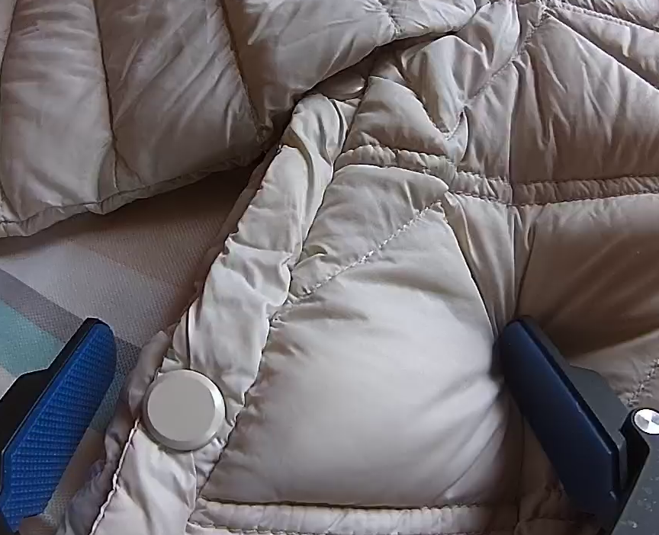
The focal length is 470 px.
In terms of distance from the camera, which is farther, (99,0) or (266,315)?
(99,0)

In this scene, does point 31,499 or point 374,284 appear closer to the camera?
point 31,499

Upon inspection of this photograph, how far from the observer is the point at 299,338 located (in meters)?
0.093

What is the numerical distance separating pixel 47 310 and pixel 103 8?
104mm

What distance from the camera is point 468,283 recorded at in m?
0.108

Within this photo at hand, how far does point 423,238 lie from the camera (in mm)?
109

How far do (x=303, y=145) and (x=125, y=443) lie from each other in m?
0.077

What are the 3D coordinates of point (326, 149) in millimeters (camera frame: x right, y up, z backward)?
(-1, 29, -112)

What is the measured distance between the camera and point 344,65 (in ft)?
0.383

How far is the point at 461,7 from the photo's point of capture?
132 mm

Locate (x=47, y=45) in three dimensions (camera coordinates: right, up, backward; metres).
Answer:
(-0.101, 0.075, -0.131)

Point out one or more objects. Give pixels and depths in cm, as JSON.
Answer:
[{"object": "silver snap button", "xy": [185, 409], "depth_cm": 8.3}]

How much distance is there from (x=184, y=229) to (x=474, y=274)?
0.087m

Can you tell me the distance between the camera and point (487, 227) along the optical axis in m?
0.112

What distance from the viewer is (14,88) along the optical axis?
130 millimetres

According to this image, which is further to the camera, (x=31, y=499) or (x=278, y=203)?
(x=278, y=203)

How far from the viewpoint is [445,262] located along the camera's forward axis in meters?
0.107

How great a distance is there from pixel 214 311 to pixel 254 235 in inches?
0.73
